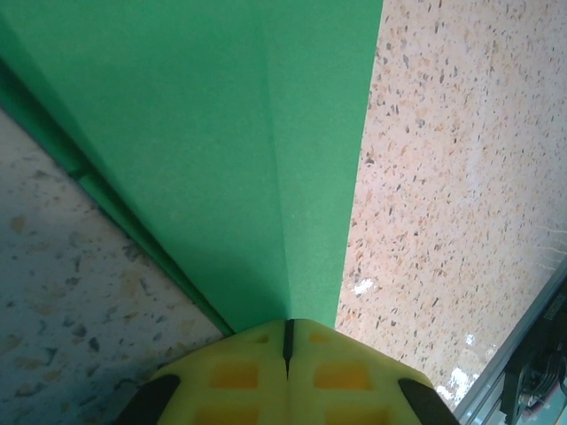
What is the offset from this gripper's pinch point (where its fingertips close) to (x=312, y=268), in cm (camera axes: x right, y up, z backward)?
(0.7, 1.8, -0.3)

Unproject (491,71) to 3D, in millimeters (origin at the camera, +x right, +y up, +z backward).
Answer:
(87, 59, -144)

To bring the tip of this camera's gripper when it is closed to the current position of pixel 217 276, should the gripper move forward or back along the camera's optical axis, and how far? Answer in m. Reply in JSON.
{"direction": "back", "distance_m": 0.017}

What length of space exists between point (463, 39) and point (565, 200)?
0.771ft

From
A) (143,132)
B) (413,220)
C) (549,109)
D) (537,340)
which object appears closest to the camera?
(143,132)

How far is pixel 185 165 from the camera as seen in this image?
0.07m

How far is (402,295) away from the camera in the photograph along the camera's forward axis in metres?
0.14

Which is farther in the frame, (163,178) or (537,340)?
(537,340)

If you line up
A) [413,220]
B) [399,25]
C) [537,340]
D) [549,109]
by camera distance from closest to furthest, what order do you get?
[399,25] < [413,220] < [549,109] < [537,340]

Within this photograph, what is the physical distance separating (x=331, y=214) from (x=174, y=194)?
46 millimetres

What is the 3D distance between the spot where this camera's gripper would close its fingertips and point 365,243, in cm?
3.9

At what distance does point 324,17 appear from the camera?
7.9 centimetres

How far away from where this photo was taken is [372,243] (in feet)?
0.37

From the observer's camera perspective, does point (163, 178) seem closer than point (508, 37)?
Yes

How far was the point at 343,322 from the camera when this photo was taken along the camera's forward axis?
113mm

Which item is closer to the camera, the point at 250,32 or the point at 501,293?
the point at 250,32

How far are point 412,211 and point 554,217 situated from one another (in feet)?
0.72

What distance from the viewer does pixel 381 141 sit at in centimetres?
10.5

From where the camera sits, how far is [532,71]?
0.17 metres

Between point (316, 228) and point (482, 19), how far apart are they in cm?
10.8

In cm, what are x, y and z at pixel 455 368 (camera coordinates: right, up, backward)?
(9.8, -8.9, -19.5)

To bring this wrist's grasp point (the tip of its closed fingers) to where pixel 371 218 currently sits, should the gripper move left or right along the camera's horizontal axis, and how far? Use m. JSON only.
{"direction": "right", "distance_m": 0.027}

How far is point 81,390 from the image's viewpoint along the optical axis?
0.06 m

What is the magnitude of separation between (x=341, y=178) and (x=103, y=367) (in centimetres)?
7.1

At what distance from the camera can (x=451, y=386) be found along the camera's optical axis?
19.6 cm

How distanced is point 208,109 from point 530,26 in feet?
0.57

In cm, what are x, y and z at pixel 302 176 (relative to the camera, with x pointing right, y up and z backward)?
(0.5, 0.9, -8.6)
